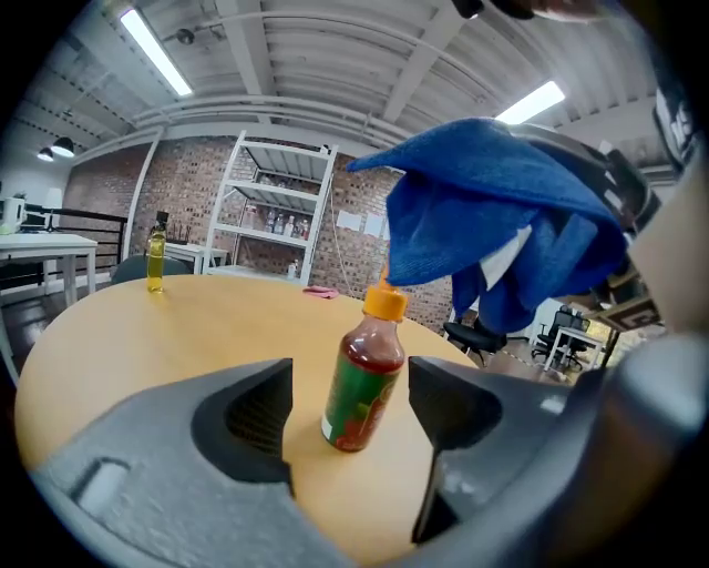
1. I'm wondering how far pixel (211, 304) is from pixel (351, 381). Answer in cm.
42.3
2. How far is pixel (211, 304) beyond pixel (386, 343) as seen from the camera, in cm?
22.2
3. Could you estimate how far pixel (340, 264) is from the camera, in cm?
212.6
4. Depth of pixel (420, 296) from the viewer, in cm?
241.0
